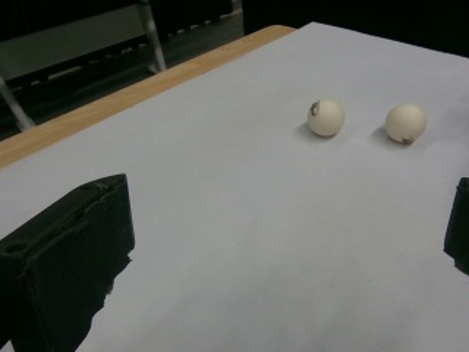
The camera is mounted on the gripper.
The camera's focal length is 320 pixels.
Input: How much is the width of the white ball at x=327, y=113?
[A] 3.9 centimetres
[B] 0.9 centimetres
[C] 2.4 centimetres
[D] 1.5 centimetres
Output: [A] 3.9 centimetres
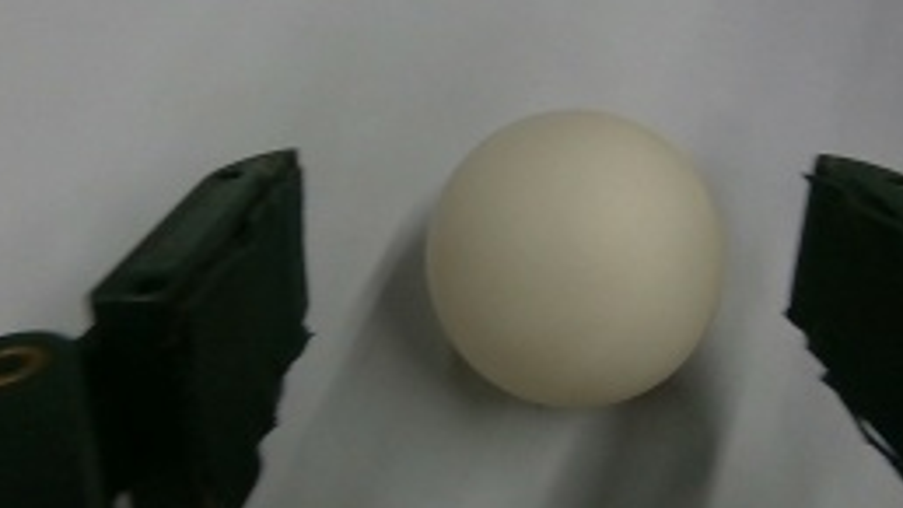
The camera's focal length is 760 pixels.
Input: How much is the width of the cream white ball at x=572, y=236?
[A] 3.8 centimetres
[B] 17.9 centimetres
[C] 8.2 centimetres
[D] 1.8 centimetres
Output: [A] 3.8 centimetres
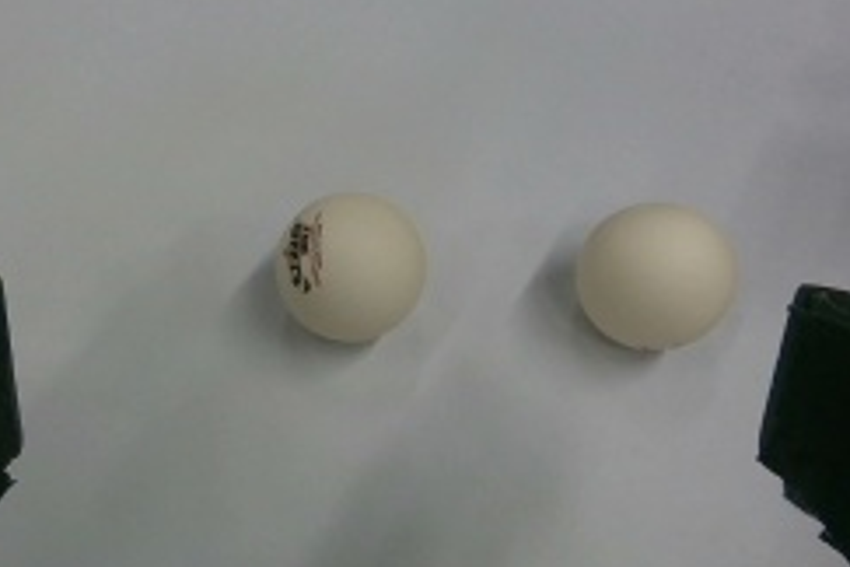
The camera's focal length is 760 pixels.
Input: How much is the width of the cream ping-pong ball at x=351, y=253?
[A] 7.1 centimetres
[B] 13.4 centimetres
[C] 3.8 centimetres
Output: [C] 3.8 centimetres
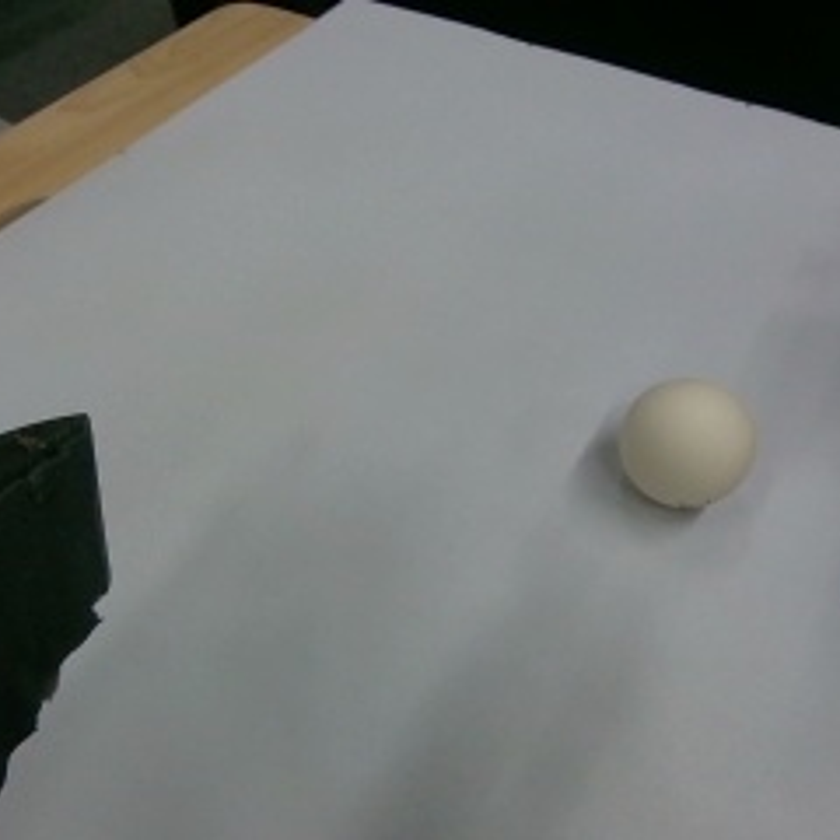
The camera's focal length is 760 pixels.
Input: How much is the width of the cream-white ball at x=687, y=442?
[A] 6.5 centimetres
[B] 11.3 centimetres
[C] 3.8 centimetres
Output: [C] 3.8 centimetres
